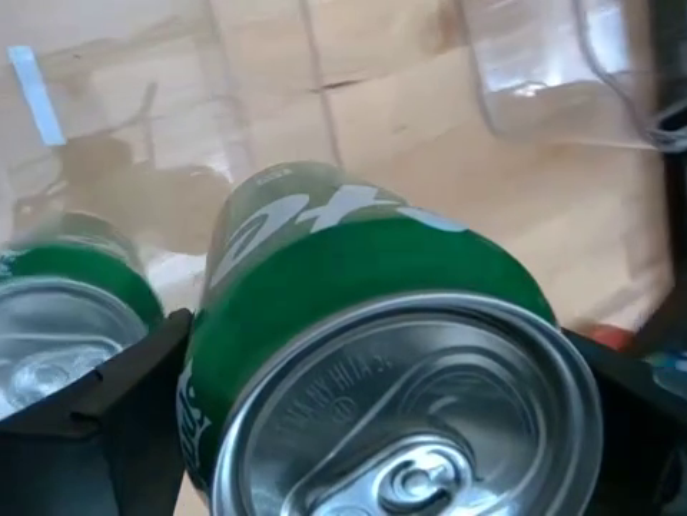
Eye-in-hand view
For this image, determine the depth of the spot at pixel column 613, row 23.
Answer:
Looking through the camera, the spot at pixel column 613, row 23 is about 14.9 inches away.
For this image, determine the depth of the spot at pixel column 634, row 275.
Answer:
Looking through the camera, the spot at pixel column 634, row 275 is about 17.5 inches away.
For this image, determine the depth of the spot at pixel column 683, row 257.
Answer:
Looking through the camera, the spot at pixel column 683, row 257 is about 18.2 inches away.
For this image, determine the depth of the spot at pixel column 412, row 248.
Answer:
Looking through the camera, the spot at pixel column 412, row 248 is about 2.8 inches away.
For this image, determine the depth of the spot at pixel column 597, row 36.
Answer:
Looking through the camera, the spot at pixel column 597, row 36 is about 14.7 inches away.
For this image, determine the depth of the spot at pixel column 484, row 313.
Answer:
Looking through the camera, the spot at pixel column 484, row 313 is about 2.8 inches away.
